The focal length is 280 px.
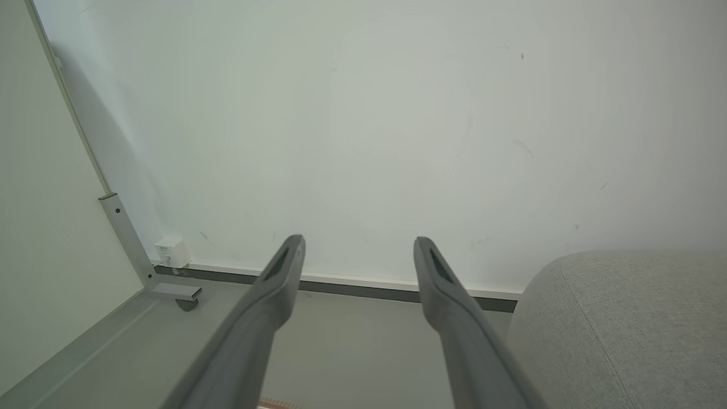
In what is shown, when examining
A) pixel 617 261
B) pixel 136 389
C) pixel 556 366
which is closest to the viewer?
pixel 556 366

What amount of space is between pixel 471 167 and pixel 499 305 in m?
0.380

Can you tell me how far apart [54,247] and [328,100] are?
0.729 m

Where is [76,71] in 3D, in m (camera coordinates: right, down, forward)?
(-0.813, -0.436, 0.741)

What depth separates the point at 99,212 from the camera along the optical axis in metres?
0.715

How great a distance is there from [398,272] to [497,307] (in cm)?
27.5

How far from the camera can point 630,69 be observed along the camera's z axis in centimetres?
44.3

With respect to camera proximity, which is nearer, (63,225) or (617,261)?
(617,261)

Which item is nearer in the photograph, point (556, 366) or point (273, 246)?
point (556, 366)

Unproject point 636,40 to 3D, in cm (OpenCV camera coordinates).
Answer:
(45.1, -30.3, 42.3)

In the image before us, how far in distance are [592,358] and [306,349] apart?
1.950 feet

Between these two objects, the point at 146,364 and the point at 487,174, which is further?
the point at 146,364

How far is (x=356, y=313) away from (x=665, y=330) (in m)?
0.634

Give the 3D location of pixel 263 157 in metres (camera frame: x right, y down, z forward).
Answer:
(-0.256, -0.174, 0.711)

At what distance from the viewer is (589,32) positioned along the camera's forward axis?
43.7 cm

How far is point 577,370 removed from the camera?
0.269 m

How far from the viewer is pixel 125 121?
776 millimetres

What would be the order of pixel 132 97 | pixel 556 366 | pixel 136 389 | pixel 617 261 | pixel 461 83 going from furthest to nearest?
1. pixel 132 97
2. pixel 136 389
3. pixel 461 83
4. pixel 617 261
5. pixel 556 366

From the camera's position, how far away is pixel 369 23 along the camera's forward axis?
20.40 inches

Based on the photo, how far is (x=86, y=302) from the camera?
2.256ft

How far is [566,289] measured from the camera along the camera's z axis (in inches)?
13.51

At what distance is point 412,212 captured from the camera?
0.673 metres

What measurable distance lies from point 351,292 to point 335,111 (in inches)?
20.04
